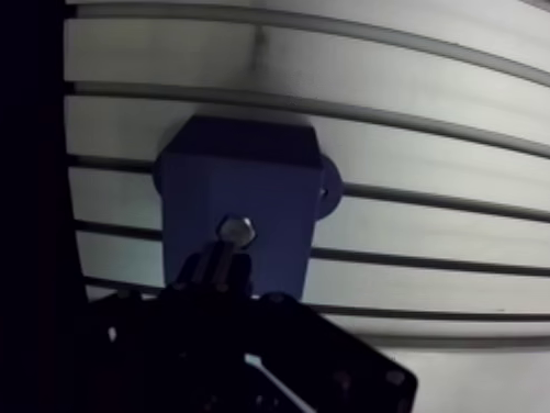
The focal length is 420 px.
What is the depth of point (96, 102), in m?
0.237
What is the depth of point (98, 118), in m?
0.242
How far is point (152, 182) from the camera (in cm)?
26.4
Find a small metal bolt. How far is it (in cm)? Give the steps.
Position in the image: (238, 224)
Opposite edges: (220, 223), (254, 237)
Span in pixels = √((254 − 220)² + (237 − 223)²) = 37 px
Actual span ≈ 1.7 cm
Depth = focal length × actual span ÷ span in pixels = 420 × 1.7 ÷ 37 = 19.3 cm
